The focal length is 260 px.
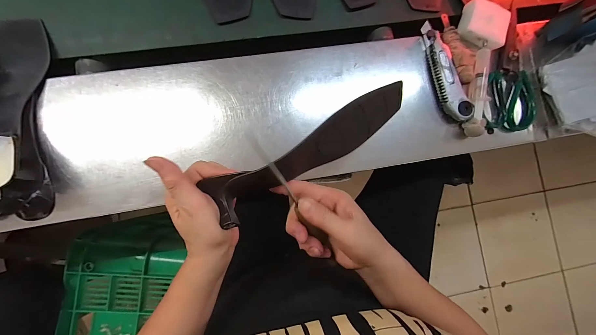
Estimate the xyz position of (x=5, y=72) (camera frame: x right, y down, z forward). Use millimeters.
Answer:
(-388, -126, 342)

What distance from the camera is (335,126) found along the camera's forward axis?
259 mm

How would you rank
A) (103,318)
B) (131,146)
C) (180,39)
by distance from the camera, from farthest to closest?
1. (103,318)
2. (180,39)
3. (131,146)

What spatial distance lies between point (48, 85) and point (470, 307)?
1661mm

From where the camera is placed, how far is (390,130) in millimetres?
399

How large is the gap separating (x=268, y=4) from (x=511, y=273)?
1598mm

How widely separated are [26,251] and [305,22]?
95.4 cm

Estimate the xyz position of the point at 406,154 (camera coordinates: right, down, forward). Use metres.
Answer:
(0.170, -0.020, 0.404)

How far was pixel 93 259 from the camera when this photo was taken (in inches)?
21.81

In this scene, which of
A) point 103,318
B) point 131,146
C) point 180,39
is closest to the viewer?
point 131,146

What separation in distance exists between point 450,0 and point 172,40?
0.470 meters

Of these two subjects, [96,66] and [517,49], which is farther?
[517,49]

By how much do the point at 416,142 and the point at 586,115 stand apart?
272 millimetres

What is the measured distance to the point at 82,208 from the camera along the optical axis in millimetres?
347

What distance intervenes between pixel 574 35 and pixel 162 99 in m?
0.653

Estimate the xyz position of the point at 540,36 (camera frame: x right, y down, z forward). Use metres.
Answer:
(0.423, -0.228, 0.450)

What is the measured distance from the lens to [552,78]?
423 mm

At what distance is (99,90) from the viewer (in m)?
0.359

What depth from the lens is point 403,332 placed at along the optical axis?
0.220 m

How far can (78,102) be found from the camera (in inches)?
13.91

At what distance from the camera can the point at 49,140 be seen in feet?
1.149

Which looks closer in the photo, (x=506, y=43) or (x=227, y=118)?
(x=227, y=118)

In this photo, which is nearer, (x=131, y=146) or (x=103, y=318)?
(x=131, y=146)
